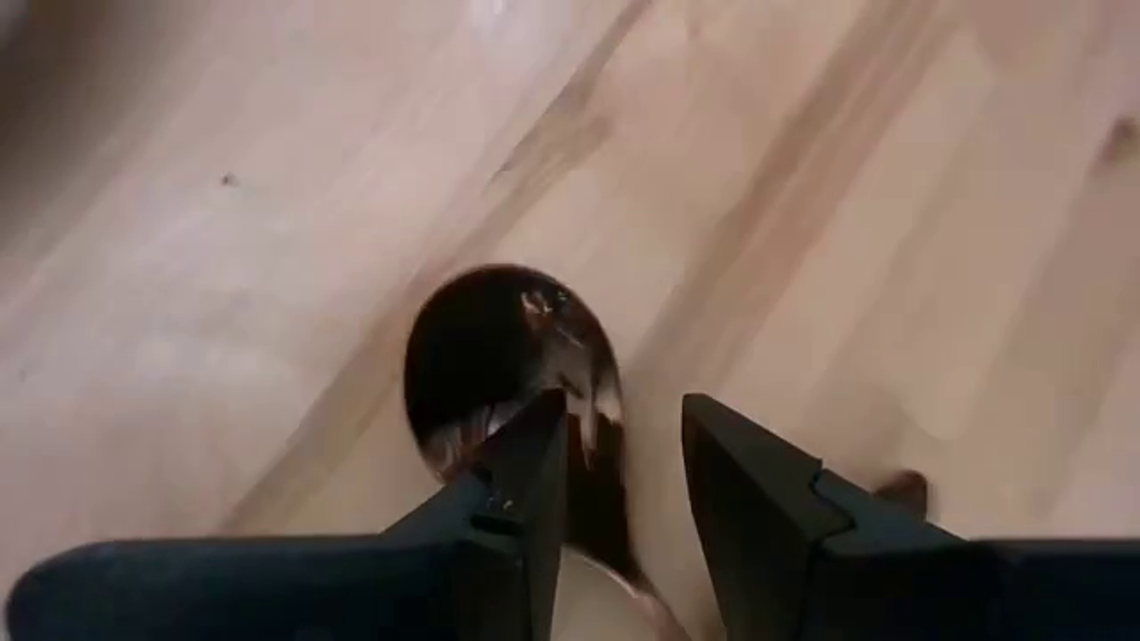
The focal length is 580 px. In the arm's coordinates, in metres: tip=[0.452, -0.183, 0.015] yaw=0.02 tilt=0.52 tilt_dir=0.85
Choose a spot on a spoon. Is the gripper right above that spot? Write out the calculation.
Spoon: at (508, 340)
Where the gripper would land: (594, 416)
Offset right in the image ~ -0.020 m
Offset up in the image ~ 0.016 m
Image right, in the arm's axes = (cos(yaw), sin(yaw)) = (cos(0.02), sin(0.02)) = (1.000, 0.020)
Image up, in the arm's axes = (-sin(yaw), cos(yaw)) = (-0.020, 1.000)
Move = offset right * image right + offset up * image up = -0.020 * (1.000, 0.020) + 0.016 * (-0.020, 1.000) = (-0.020, 0.016) m
New position = tip + move = (0.452, -0.183) + (-0.020, 0.016) = (0.432, -0.167) m
Distance to move = sqrt((-0.020)**2 + 0.016**2) = 0.026 m
Lined up (within 0.02 m)? 0.026 >= 0.02, so no
